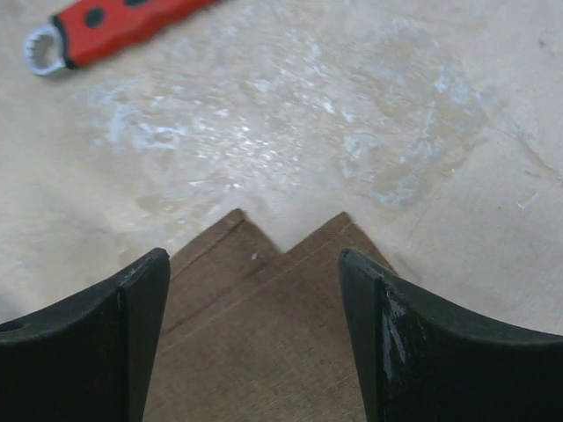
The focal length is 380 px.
Seen from the camera, the spot at pixel (x=372, y=86) lies at a depth of 200 mm.
The spot at pixel (x=451, y=90) appears at a camera distance of 194 mm.
The distance of the spot at pixel (x=451, y=90) from the spot at pixel (x=372, y=86) is about 38 mm.
The distance between the lens and the spot at pixel (x=499, y=37) is 189 mm.
Straight-line distance, the spot at pixel (x=91, y=215) to the spot at pixel (x=499, y=37): 242 mm.
The camera is separated from the spot at pixel (x=329, y=278) by 201 mm.
Looking through the camera, the spot at pixel (x=471, y=242) is about 193 mm away.
From the lens, the spot at pixel (x=91, y=215) is about 231 mm away.
